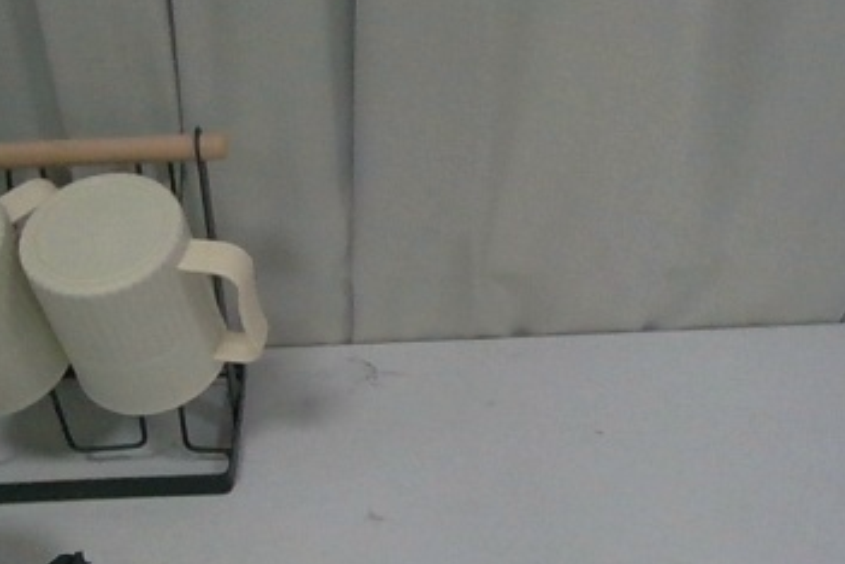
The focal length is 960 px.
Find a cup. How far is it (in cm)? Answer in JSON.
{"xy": [119, 273], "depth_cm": 41.7}
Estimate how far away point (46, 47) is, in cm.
50.3
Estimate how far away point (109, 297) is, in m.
0.416
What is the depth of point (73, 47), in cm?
50.2
